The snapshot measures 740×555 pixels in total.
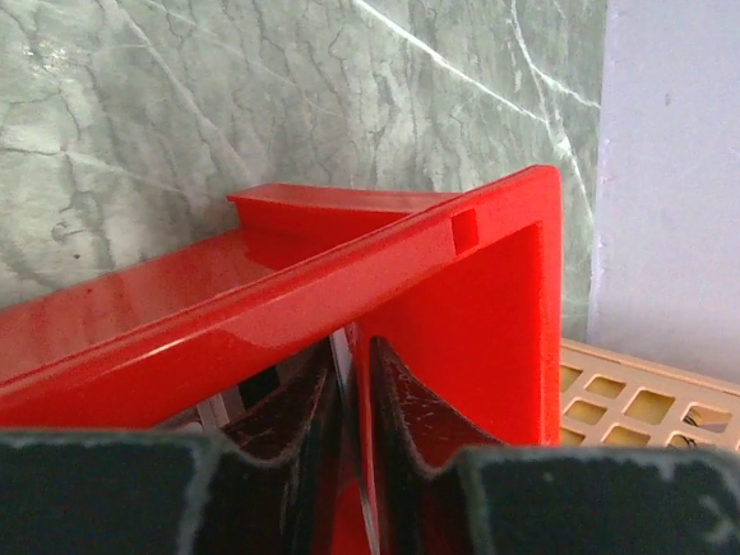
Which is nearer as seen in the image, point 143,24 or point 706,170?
point 143,24

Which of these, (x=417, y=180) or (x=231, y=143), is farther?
(x=417, y=180)

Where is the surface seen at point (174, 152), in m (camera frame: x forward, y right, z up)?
(0.128, -0.051, 0.032)

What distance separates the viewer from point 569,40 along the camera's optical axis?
0.251 metres

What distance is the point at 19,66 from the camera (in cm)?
10.4

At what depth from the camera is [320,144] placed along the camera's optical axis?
15.9cm

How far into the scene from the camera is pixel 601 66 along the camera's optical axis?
27.8 centimetres

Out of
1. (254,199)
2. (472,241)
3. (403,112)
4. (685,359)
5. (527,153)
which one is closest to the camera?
(472,241)

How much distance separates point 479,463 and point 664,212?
0.979ft

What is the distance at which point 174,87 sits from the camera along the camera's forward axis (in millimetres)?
126

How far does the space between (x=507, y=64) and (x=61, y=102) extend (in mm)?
177

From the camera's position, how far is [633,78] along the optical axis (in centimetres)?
27.4

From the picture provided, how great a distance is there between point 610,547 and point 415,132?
17.0 cm

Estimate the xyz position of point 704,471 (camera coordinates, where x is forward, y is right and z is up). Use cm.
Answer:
(3.4, 2.3, -1.3)

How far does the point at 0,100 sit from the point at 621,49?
0.288 metres

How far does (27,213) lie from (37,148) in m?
0.014

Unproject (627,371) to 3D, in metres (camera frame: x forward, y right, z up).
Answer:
(0.237, 0.122, -0.045)

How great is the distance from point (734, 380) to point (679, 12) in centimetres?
20.1

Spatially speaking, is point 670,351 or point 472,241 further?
point 670,351

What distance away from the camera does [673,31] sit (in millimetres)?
256

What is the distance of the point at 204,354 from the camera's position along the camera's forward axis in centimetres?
7.1

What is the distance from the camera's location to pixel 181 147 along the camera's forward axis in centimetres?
12.9

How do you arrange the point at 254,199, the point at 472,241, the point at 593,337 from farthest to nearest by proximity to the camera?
1. the point at 593,337
2. the point at 254,199
3. the point at 472,241
